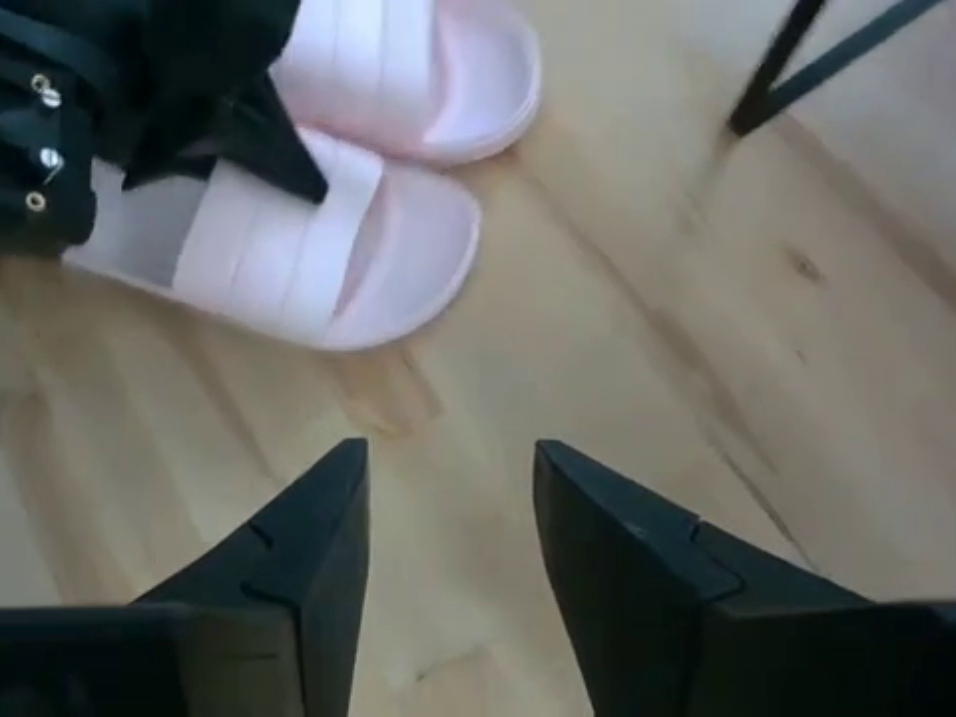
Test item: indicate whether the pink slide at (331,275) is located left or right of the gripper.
From what I can see, left.
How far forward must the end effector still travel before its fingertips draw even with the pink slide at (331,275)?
Something like 7 in.
